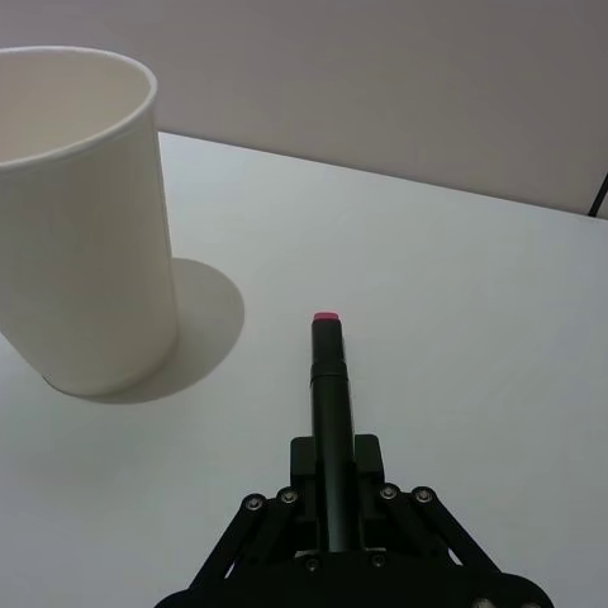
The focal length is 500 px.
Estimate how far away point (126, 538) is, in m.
0.183
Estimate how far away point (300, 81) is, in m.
0.316
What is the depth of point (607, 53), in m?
0.248
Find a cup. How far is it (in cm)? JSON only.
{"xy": [47, 215], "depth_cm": 14.0}
